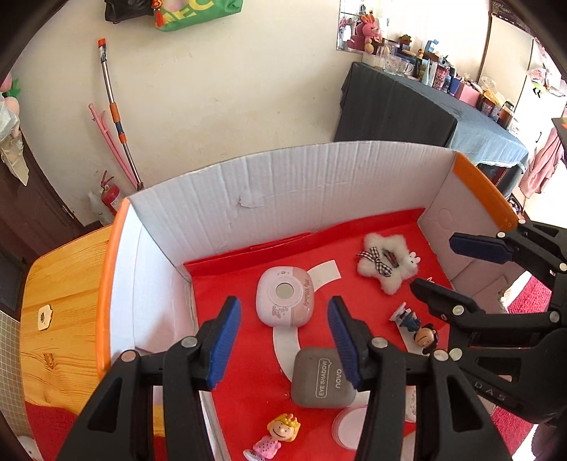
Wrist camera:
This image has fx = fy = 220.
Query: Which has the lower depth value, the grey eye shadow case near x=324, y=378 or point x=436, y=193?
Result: The grey eye shadow case near x=324, y=378
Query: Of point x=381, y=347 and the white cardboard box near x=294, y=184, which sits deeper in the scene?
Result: The white cardboard box near x=294, y=184
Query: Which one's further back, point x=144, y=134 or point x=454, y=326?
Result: Point x=144, y=134
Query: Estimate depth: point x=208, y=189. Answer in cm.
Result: 12.8 cm
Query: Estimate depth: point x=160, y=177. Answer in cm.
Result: 106.0 cm
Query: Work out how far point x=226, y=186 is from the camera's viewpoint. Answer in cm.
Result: 13.1 cm
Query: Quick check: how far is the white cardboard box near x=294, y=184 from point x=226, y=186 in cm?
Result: 4.7 cm
